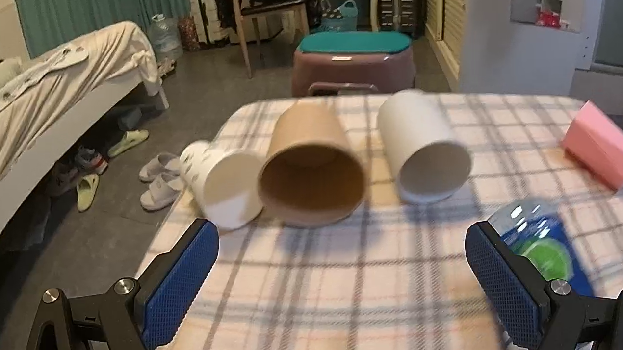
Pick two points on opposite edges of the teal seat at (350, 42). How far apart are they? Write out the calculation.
Real span ≈ 31.1 cm
Opposite edges: (300, 42), (410, 42)
Span in the image = 410 - 300 = 110 px
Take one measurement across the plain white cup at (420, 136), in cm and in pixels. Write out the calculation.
Real span ≈ 11.5 cm
Opposite edges: (403, 90), (444, 198)
Span in the image = sqrt((444 - 403)^2 + (198 - 90)^2) = 116 px
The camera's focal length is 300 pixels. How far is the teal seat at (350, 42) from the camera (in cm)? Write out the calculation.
Distance = focal length * real span / span in the image = 300 * 31.1 / 110 = 84.8 cm
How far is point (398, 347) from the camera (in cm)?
16.2
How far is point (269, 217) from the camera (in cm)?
26.8
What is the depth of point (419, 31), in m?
2.32
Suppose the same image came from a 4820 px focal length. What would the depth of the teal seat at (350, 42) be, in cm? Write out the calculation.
Distance = focal length * real span / span in the image = 4820 * 31.1 / 110 = 1362.7 cm
